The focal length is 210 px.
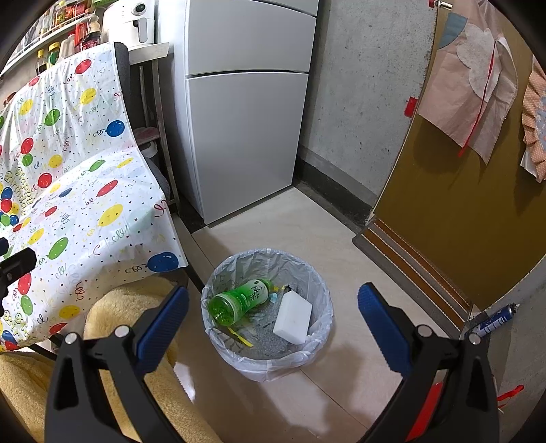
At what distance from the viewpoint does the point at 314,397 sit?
461mm

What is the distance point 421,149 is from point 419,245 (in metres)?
0.400

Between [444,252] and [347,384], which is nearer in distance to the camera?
[347,384]

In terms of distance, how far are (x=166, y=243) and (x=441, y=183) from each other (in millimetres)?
809

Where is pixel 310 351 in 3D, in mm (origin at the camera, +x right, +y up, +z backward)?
(68, -223, -338)

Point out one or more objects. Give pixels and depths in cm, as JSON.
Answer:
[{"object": "fridge", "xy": [246, 130], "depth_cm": 67.1}, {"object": "green bottle", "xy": [241, 300], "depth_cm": 40.8}]

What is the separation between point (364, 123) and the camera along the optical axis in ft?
2.290

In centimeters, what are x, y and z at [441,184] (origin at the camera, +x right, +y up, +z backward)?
(58.6, 15.7, -54.8)

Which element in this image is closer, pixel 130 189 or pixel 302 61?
pixel 130 189

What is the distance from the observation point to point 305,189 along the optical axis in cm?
108.5

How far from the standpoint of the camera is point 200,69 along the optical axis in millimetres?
424

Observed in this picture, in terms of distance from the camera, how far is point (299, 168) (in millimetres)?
1085

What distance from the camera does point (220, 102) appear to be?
0.536m

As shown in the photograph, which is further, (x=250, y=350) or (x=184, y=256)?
(x=250, y=350)

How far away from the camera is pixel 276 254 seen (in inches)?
18.86

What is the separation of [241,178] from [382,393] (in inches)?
37.32

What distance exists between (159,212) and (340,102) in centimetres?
80.4

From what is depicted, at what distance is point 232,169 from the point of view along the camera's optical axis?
2.463ft
